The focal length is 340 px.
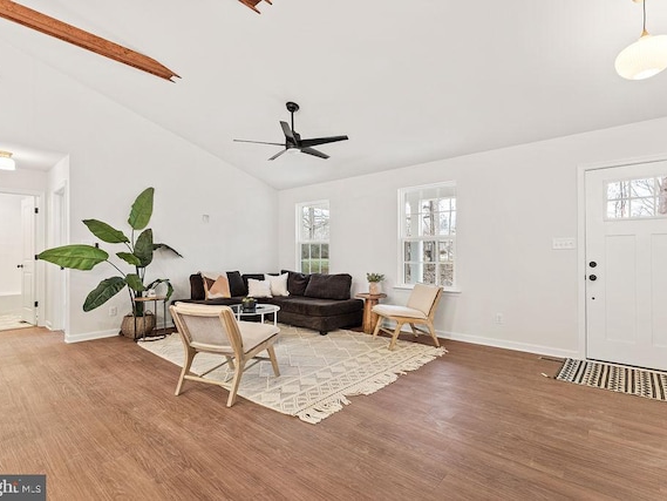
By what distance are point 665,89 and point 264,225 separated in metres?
6.11

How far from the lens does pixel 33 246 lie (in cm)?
571

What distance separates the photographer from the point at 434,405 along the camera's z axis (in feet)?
8.75

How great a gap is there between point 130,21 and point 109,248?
306cm

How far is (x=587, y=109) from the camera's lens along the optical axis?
3385 millimetres

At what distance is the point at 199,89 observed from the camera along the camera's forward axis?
4508 millimetres

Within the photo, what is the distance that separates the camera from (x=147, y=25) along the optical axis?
3.59 m

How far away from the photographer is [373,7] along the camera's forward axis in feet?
9.09

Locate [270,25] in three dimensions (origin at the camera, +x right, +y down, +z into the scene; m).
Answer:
(-0.59, -2.11, 3.20)

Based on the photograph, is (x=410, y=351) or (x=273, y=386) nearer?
(x=273, y=386)

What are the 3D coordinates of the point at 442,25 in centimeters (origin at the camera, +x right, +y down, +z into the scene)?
(91, -186, 280)

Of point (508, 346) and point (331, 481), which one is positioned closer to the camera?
point (331, 481)

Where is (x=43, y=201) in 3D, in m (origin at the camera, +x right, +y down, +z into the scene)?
(-4.77, -0.81, 5.71)

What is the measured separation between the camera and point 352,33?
307 centimetres

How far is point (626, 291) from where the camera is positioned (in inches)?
137

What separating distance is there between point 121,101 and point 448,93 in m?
4.72

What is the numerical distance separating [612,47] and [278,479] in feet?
12.8

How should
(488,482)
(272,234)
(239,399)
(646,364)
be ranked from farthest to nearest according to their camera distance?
(272,234)
(646,364)
(239,399)
(488,482)

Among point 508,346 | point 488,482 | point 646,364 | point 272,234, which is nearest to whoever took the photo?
point 488,482

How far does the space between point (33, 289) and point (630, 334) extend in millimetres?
8379

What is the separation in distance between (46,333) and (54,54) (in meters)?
3.93

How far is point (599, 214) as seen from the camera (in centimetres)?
364
